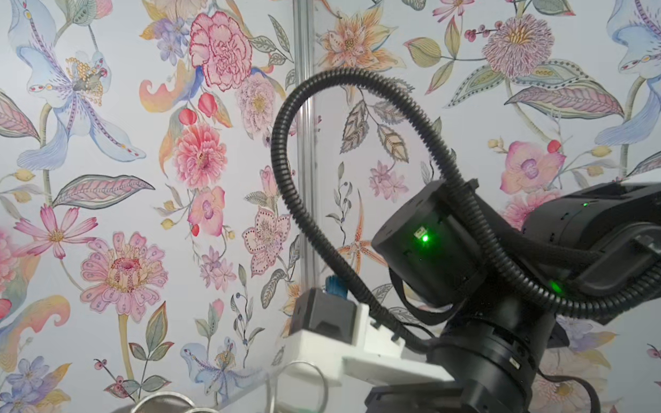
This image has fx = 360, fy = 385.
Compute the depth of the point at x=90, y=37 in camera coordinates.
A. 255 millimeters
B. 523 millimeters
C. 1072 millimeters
B. 523 millimeters
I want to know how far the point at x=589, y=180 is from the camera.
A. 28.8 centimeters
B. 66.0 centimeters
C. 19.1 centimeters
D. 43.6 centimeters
B. 66.0 centimeters
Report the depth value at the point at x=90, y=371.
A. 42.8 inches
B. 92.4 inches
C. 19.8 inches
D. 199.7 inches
C. 19.8 inches
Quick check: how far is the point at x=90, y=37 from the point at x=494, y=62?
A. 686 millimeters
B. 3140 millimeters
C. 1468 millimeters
A. 686 millimeters
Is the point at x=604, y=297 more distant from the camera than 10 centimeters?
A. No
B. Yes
B. Yes
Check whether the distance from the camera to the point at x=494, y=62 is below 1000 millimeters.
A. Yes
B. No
A. Yes
